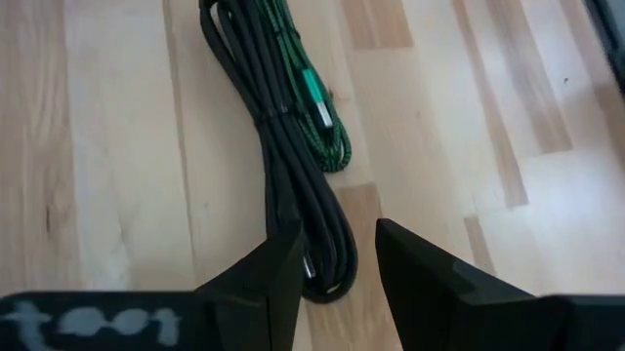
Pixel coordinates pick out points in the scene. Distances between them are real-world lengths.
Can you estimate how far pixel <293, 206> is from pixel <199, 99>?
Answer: 7.1 centimetres
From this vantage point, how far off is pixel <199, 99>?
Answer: 15.4 centimetres
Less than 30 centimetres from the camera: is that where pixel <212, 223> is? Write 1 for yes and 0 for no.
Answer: 1
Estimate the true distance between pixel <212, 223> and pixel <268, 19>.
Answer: 10.1 centimetres
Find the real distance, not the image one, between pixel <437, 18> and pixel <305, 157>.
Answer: 13.0 centimetres
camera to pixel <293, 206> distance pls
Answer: 13.6 centimetres
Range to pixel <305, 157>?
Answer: 14.1 centimetres
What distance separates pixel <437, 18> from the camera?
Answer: 19.3 centimetres
